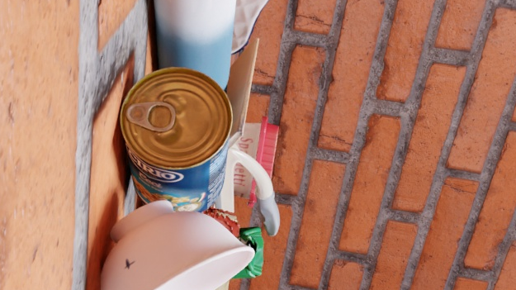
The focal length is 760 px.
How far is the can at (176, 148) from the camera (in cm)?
55.6
